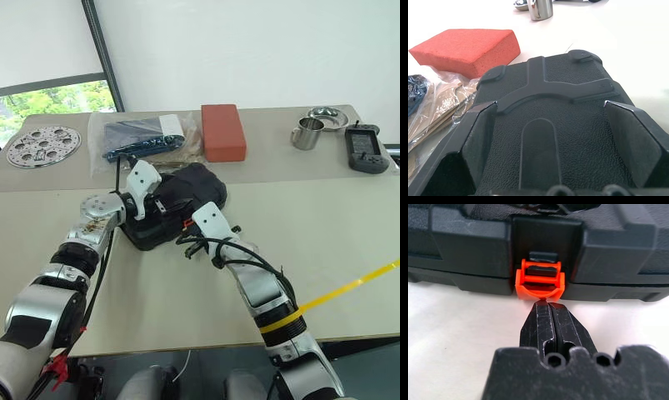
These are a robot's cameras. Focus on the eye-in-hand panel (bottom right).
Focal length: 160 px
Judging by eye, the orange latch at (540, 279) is 8.6 cm from the camera.
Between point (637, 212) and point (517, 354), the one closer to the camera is point (517, 354).
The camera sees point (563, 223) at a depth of 7.3 cm.
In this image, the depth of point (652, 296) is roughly 11.7 cm.
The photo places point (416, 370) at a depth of 9.4 cm.
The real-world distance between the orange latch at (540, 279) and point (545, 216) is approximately 3.0 cm.
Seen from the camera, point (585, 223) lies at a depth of 7.2 cm.
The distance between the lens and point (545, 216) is 7.3 cm.
